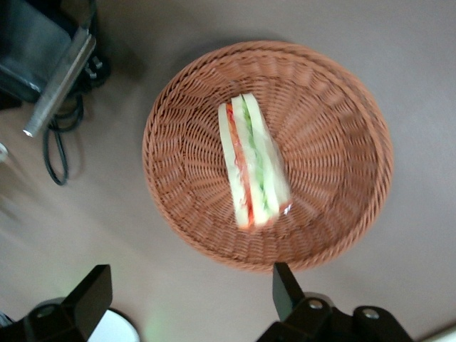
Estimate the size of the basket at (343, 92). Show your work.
True size ≈ 29.3 cm
Edge pixels: (142, 156), (392, 156)
Apparent size = 392 - 142 = 250 px
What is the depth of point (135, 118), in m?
0.39
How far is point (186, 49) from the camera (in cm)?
34.3
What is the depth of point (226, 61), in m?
0.29
